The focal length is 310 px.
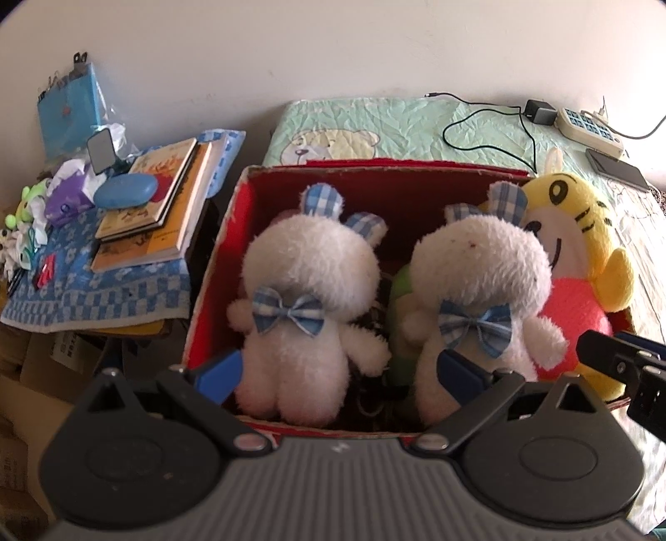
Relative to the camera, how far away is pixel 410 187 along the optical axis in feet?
0.797

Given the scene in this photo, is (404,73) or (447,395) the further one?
(404,73)

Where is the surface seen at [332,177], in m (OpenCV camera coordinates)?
(-0.009, -0.079, 0.240)

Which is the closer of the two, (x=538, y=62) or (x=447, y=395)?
(x=447, y=395)

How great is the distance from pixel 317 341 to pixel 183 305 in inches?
10.55

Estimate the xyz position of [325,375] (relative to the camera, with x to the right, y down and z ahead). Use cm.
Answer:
(-1.0, 5.3, 15.9)

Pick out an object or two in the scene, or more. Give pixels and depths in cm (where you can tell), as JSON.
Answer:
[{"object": "blue glasses case", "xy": [125, 190]}, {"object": "blue checked cloth", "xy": [104, 291], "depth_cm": 36.3}]

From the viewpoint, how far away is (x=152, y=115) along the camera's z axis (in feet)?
1.834

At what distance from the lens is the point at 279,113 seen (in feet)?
1.954

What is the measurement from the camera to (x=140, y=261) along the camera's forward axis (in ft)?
1.222

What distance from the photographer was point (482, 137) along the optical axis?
47.2 cm

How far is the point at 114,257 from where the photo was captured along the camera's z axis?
383mm

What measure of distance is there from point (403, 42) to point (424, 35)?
0.043 metres

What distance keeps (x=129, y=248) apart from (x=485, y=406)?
48.6 cm

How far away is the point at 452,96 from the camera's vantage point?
1.776ft

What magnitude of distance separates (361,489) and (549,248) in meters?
0.198

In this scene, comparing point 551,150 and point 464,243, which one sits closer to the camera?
point 464,243

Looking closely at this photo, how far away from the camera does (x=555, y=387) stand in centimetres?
7.4
